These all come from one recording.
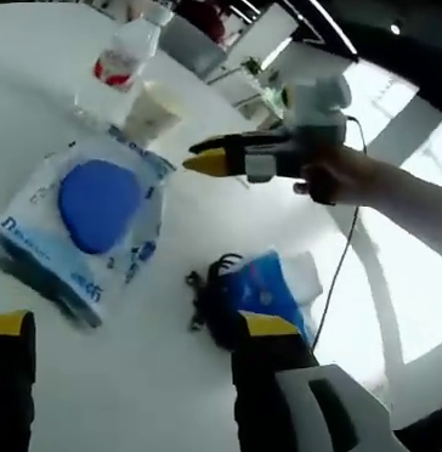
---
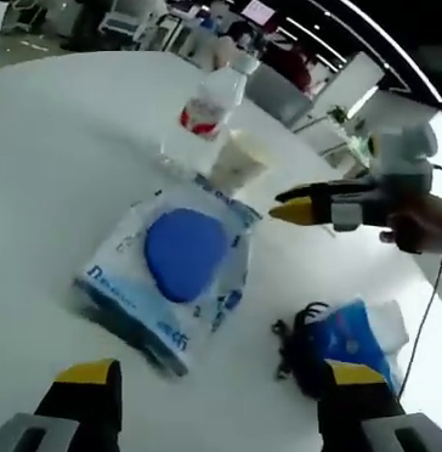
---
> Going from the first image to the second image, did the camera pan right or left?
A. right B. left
B
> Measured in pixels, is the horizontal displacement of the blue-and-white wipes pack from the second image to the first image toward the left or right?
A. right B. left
B
